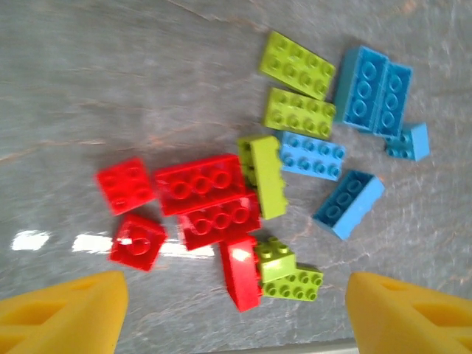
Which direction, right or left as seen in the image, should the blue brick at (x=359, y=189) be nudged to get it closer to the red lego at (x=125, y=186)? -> left
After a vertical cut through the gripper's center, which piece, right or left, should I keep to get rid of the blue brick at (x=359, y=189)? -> left
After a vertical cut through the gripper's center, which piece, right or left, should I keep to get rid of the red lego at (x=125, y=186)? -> right
